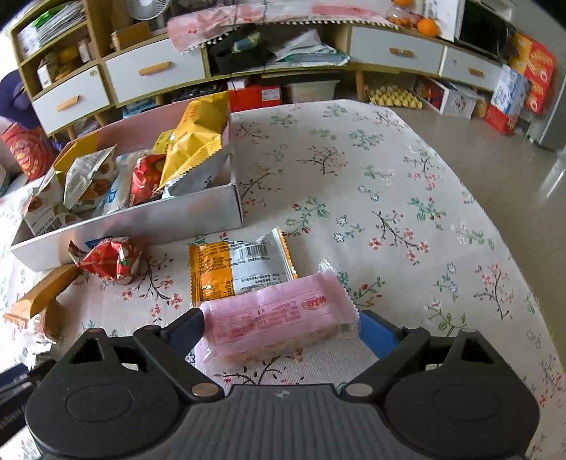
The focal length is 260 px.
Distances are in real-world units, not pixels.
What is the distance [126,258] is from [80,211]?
0.126 meters

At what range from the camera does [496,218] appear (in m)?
0.690

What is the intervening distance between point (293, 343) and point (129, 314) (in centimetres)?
12.4

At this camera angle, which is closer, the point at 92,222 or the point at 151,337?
the point at 151,337

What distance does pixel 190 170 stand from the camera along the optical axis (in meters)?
0.168

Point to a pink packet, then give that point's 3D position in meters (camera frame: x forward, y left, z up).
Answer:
(278,313), at (0.143, 0.003, -0.035)

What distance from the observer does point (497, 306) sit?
0.162 meters

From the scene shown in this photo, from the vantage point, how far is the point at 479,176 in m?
0.804

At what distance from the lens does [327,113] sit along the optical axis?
13.12 inches

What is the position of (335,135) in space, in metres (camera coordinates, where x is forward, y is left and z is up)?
(0.298, -0.063, 0.141)

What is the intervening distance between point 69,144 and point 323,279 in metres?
0.388

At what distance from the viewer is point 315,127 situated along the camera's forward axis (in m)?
0.308

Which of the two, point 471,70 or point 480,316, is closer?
point 480,316

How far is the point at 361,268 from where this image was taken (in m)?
0.191

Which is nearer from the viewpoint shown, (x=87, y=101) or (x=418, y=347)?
(x=418, y=347)

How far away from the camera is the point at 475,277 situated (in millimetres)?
180

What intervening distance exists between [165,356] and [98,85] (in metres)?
1.094

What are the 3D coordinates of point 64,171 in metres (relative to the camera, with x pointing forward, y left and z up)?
(0.210, 0.250, 0.089)
